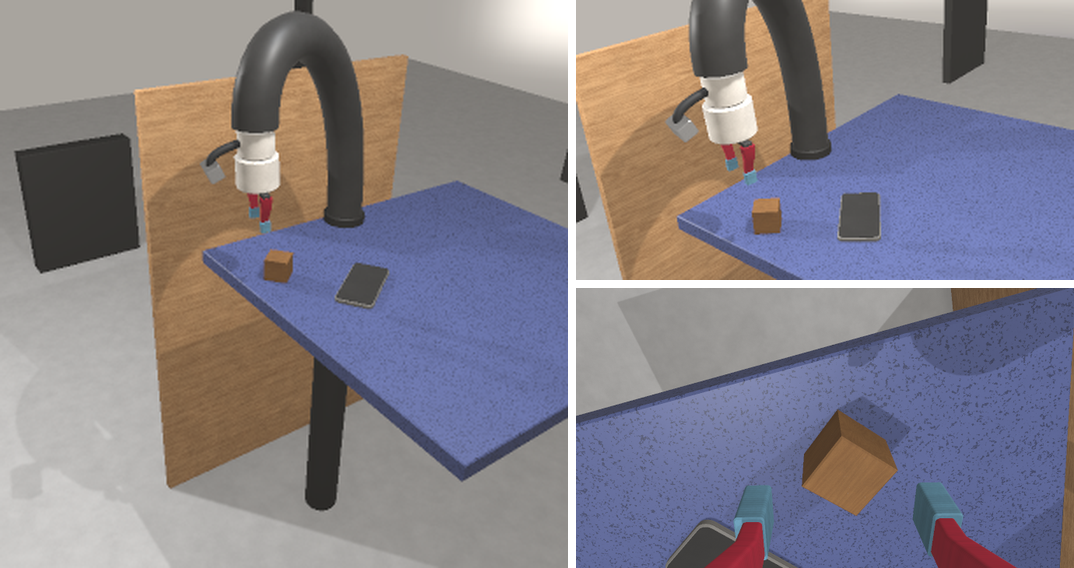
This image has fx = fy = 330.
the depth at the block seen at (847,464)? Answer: 203 mm
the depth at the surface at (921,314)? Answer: 1049 mm
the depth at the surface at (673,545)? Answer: 286 mm
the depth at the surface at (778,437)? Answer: 242 mm
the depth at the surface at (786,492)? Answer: 264 mm
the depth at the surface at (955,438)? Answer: 246 mm
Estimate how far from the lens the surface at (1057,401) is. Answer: 235 mm
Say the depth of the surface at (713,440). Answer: 243 mm
